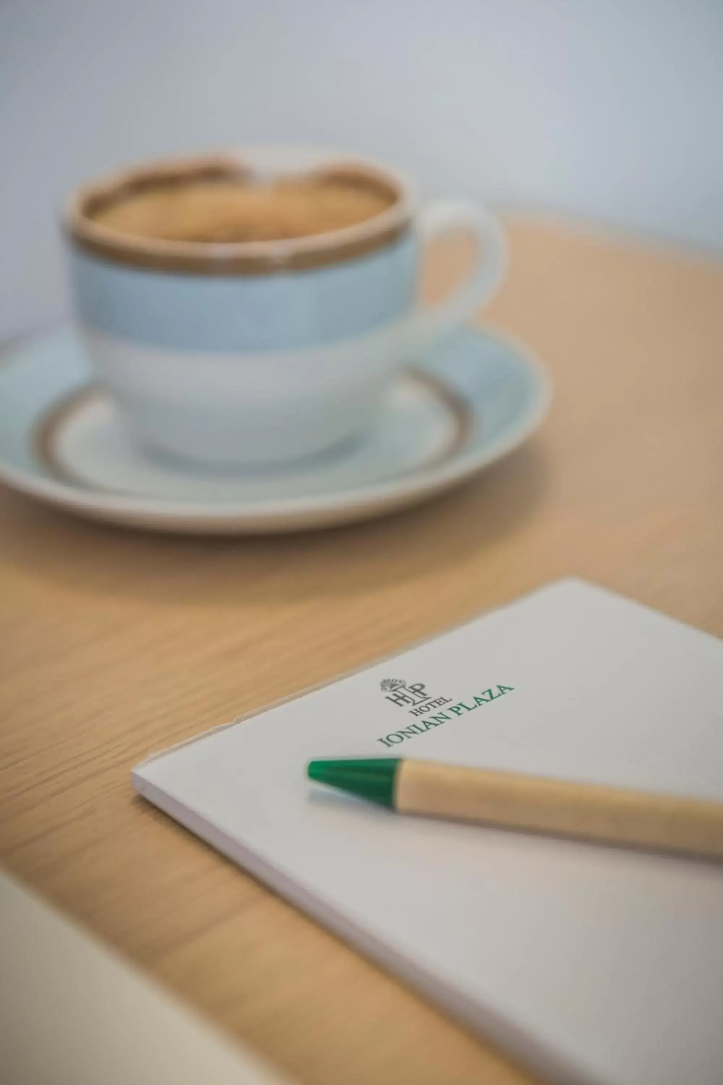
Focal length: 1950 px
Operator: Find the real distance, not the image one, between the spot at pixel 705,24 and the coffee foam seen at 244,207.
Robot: roughly 25.4 cm
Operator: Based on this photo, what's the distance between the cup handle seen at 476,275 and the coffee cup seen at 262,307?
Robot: Looks like 8.1 cm.
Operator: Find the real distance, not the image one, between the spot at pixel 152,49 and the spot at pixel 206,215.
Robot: ~13.3 cm
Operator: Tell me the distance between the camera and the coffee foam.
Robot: The camera is 51.8 cm from the coffee foam.
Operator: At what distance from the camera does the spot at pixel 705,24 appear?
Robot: Somewhere near 69.5 cm.
